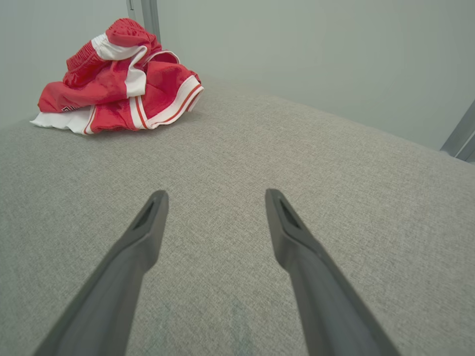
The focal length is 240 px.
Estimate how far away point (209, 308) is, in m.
0.165
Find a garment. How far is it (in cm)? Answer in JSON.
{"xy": [126, 88], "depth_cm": 29.9}
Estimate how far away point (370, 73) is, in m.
0.563
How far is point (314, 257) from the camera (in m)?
0.074
